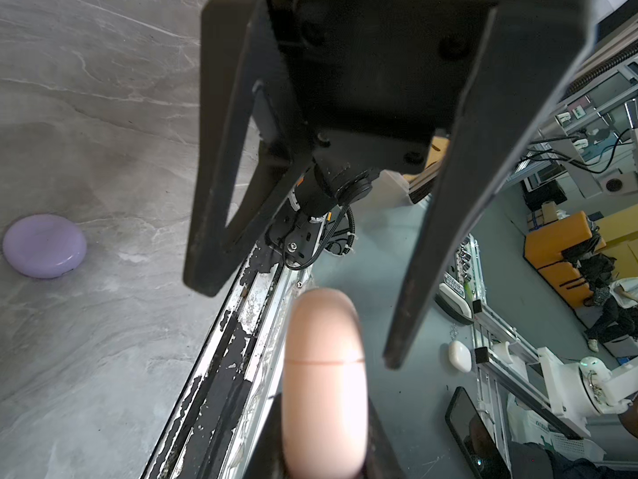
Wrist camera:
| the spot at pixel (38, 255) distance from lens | 23 cm |
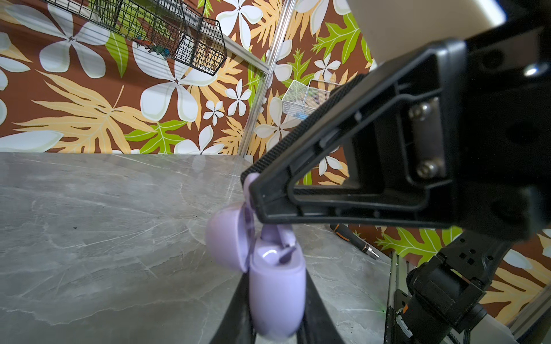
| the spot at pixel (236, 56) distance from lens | 73 cm |
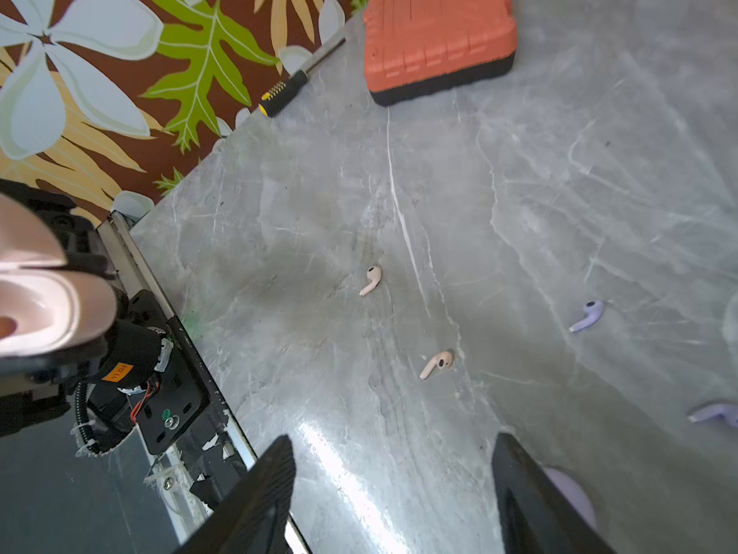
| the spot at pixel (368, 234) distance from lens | 36 cm |
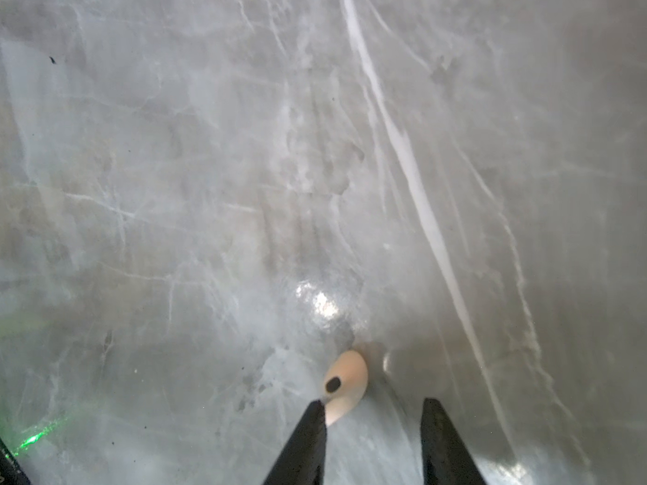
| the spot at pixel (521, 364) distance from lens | 9 cm |
